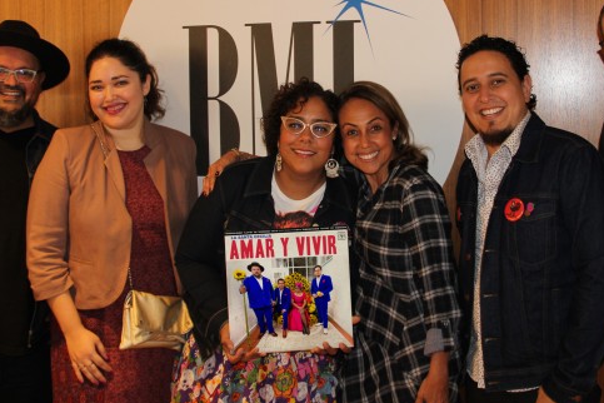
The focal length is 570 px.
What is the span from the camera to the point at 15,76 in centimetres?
242

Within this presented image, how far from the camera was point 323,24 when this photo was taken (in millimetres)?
2689

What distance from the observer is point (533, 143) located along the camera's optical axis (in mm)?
1812

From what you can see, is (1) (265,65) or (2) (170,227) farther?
(1) (265,65)

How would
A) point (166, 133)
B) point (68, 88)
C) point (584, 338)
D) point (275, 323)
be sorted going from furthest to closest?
point (68, 88) → point (166, 133) → point (275, 323) → point (584, 338)

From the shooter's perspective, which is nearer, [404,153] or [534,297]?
[534,297]

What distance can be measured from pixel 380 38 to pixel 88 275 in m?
1.62

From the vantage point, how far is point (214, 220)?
214cm

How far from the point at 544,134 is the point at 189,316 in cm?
142

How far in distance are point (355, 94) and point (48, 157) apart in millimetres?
1191

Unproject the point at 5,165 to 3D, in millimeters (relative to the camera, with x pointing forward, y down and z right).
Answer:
(2451, -153, -1225)

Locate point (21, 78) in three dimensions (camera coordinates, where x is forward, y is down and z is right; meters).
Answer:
(2.44, -0.52, -1.17)

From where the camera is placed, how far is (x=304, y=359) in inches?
81.2

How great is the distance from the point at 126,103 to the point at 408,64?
4.14 ft

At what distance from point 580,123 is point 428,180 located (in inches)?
40.4

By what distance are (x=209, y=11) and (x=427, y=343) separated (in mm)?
1896

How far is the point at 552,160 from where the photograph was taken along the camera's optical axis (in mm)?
1761

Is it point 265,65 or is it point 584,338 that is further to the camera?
point 265,65

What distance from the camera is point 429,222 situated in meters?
1.92

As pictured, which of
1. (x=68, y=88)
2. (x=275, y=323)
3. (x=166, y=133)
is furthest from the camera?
(x=68, y=88)

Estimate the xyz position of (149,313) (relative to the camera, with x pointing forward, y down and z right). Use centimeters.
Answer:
(215, 40, -55)

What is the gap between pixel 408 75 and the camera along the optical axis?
2.61 metres

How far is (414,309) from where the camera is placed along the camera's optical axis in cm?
194
